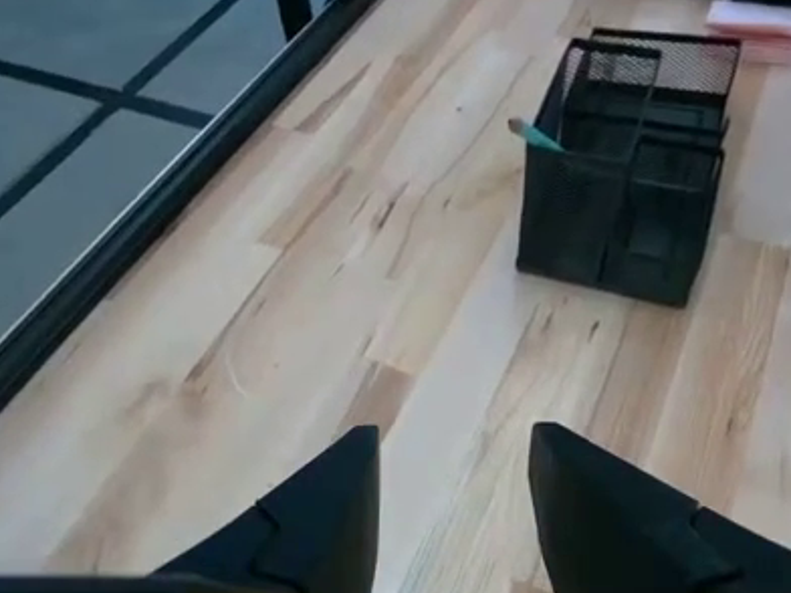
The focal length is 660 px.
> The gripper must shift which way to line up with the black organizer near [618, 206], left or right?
right
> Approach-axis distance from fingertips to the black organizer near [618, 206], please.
263 millimeters
